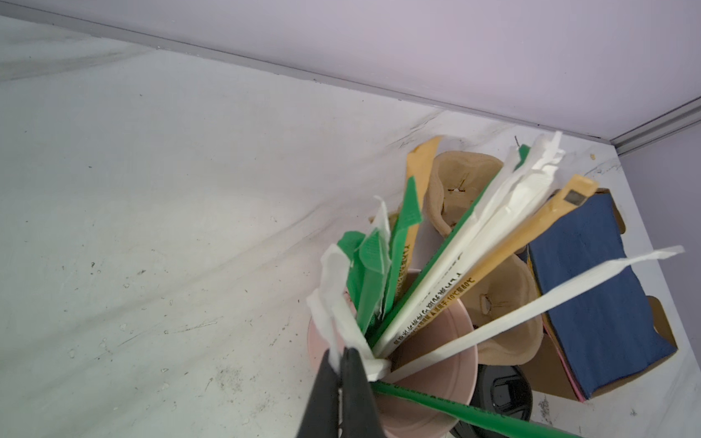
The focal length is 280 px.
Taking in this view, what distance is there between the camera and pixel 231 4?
288mm

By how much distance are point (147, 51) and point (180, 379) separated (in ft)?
1.01

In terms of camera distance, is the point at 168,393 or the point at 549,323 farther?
the point at 549,323

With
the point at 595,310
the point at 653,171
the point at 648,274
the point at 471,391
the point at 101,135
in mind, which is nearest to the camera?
the point at 471,391

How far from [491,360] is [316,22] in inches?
14.89

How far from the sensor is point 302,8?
0.30m

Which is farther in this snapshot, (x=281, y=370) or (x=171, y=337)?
(x=281, y=370)

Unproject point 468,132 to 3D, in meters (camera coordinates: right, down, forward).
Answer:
(0.181, -0.126, 0.429)

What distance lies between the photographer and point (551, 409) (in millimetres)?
344

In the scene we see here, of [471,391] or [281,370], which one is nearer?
[471,391]

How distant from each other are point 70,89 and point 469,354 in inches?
15.83

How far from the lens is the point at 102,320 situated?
219mm

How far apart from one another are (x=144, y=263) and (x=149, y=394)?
9.6 centimetres

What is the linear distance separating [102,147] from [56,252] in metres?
0.09

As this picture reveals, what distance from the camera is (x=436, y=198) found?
0.31 meters

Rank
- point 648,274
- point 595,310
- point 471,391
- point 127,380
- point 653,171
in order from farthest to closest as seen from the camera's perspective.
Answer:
point 653,171 > point 648,274 > point 595,310 > point 127,380 > point 471,391

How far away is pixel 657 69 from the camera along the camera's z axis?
420mm

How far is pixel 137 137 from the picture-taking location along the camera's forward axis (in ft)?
0.86

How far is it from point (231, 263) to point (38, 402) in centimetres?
15.0

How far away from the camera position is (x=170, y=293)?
24.0 centimetres

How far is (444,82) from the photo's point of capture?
417 millimetres

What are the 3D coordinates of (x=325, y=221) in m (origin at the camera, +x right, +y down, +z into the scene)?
(-0.027, 0.002, 0.307)

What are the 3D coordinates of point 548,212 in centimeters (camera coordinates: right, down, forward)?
(9.3, -0.3, 13.4)
